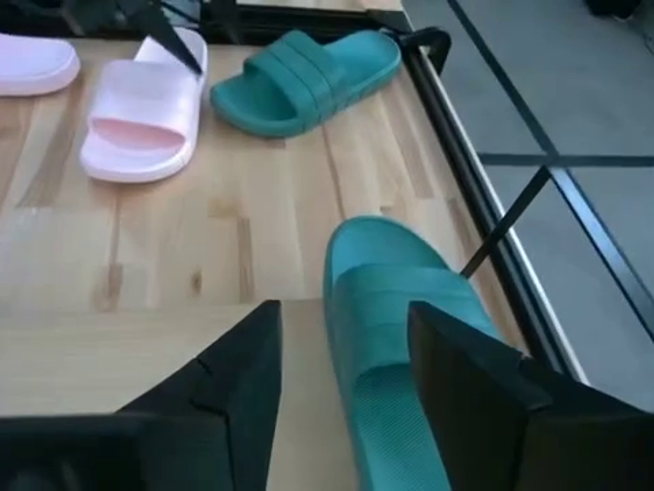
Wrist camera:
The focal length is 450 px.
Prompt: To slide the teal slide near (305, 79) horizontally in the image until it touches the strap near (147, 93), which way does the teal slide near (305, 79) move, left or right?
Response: left

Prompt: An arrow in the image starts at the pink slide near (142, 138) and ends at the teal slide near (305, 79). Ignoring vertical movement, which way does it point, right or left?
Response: right

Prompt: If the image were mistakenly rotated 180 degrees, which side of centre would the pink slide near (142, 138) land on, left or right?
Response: right

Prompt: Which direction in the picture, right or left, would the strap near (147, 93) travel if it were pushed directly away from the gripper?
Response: left

